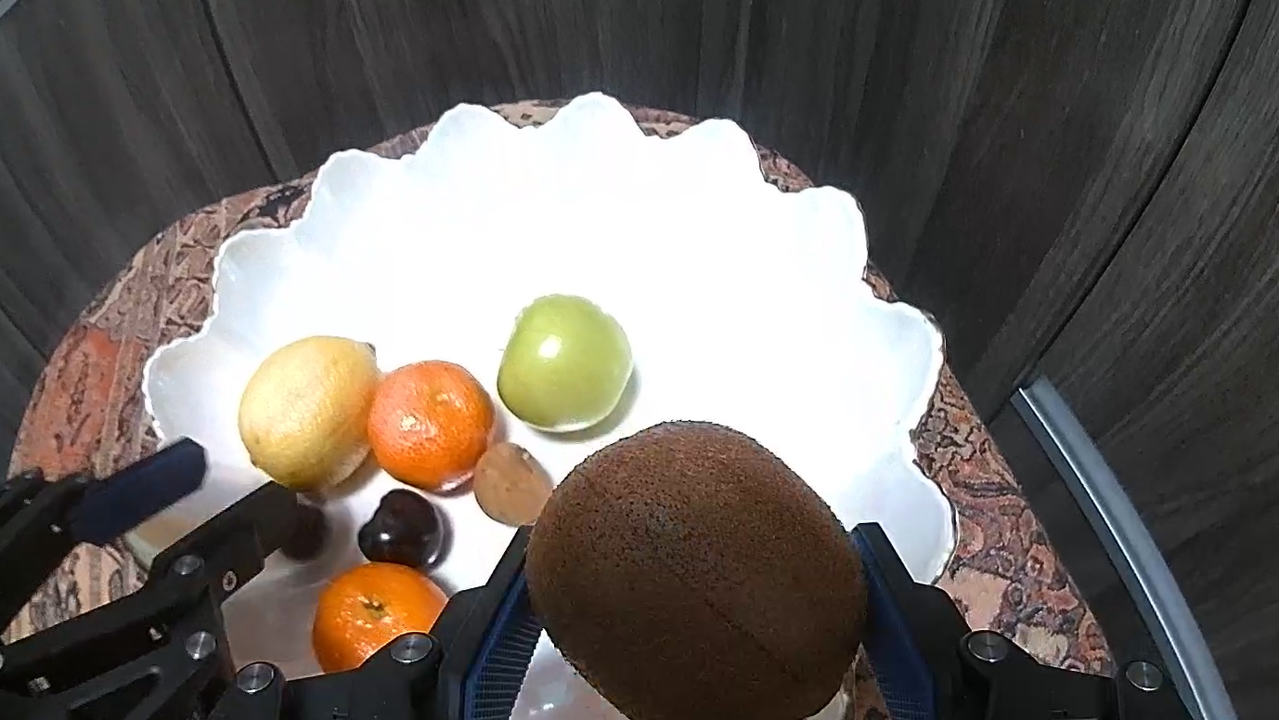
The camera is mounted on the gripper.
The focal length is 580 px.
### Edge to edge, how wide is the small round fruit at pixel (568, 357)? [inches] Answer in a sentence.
The true width of the small round fruit at pixel (568, 357) is 1.7 inches.

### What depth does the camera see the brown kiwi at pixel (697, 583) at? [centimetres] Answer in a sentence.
The brown kiwi at pixel (697, 583) sits 8.0 centimetres from the camera.

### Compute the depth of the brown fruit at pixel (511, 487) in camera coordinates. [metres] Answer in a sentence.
The z-distance from the camera to the brown fruit at pixel (511, 487) is 0.176 metres.

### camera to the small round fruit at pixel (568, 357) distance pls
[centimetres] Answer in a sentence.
In this image, the depth of the small round fruit at pixel (568, 357) is roughly 17.9 centimetres.

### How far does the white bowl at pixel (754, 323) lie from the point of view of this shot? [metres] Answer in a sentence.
From the lens, the white bowl at pixel (754, 323) is about 0.216 metres away.

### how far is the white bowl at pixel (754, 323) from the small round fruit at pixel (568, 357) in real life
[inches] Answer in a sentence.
The vector from the small round fruit at pixel (568, 357) to the white bowl at pixel (754, 323) has a length of 2.9 inches.

